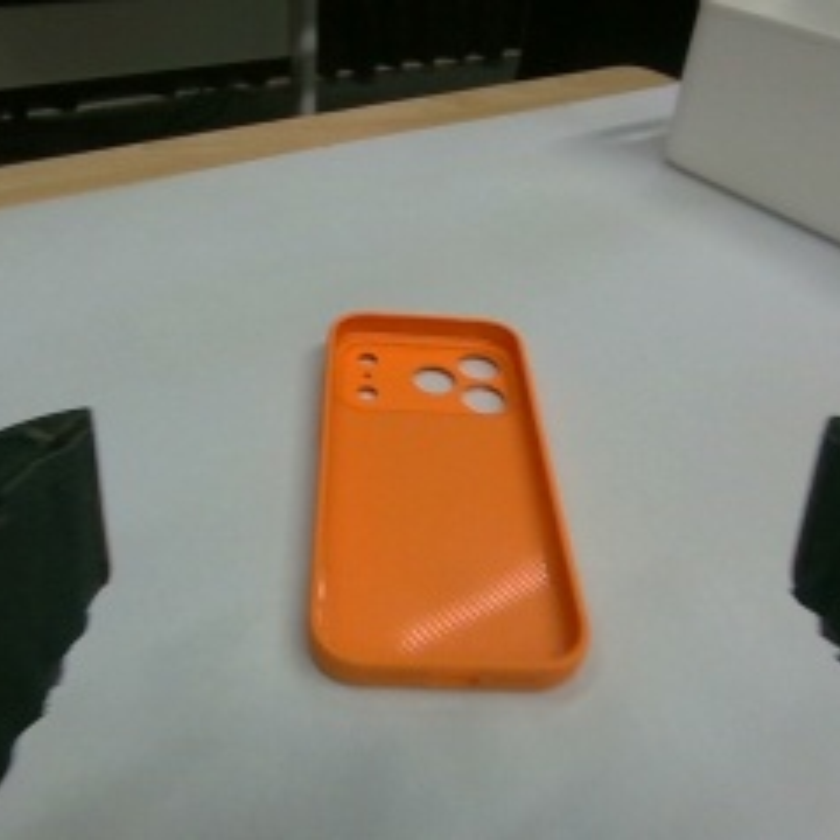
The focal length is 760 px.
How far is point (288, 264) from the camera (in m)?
0.35
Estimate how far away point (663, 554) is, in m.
0.24
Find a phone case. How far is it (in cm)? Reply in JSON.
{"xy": [442, 509], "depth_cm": 24.4}
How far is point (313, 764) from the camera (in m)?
0.18
